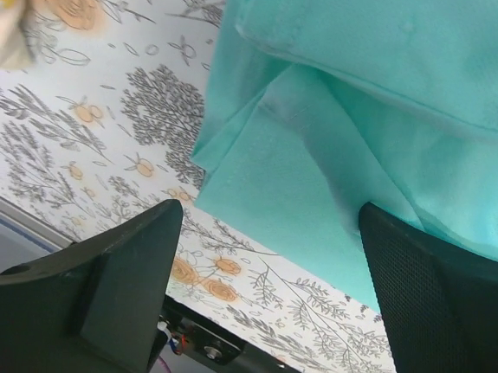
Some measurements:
lateral correction for the fabric @ column 387, row 83 = right by 1.6 inches
remaining stroke from the fingertips to the fabric @ column 387, row 83 = 0.4 inches
